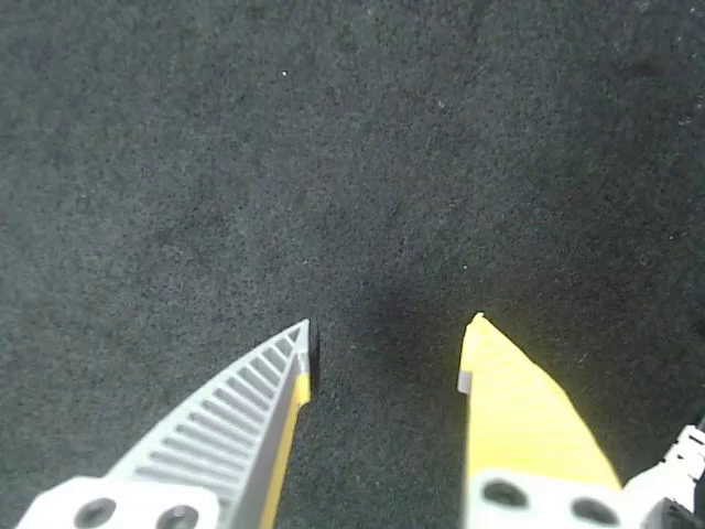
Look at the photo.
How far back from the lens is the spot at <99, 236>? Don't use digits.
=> Fifteen centimetres.
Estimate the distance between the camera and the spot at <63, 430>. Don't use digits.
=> Fifteen centimetres.
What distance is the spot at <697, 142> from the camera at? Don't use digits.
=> Fifteen centimetres.
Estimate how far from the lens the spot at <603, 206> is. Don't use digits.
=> Fifteen centimetres.
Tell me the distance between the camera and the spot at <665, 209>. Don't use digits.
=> Fifteen centimetres.
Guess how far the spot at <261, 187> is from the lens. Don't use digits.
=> Fifteen centimetres.
